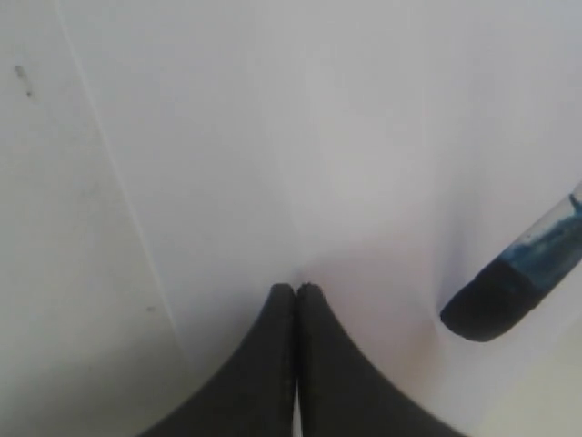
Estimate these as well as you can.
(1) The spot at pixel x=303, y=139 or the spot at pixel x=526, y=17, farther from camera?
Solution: The spot at pixel x=526, y=17
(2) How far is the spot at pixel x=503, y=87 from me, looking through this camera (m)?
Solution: 0.200 m
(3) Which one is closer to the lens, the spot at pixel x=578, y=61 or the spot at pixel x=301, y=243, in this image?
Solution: The spot at pixel x=301, y=243
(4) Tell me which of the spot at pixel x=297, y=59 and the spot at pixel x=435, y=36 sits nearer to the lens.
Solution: The spot at pixel x=297, y=59
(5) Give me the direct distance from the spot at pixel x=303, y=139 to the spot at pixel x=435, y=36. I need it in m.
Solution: 0.079 m
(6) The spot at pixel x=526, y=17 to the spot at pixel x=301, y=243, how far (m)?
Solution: 0.167 m
